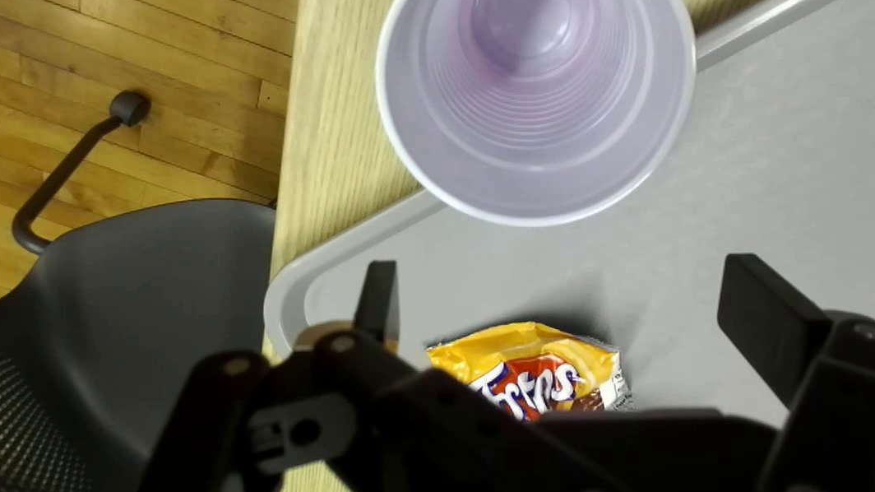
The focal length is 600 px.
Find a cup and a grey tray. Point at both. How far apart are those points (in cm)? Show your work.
Cup: at (532, 130), depth ≈ 24.1 cm
Grey tray: at (779, 155), depth ≈ 29.3 cm
Offset across the image ≈ 12.8 cm
Depth offset = 29.3 − 24.1 = 5.2 cm
Distance = √(offset across the image² + depth offset²) = √(12.8² + 5.2²) = 13.8 cm
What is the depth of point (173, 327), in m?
0.784
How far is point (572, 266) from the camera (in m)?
0.336
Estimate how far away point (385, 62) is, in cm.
17.6
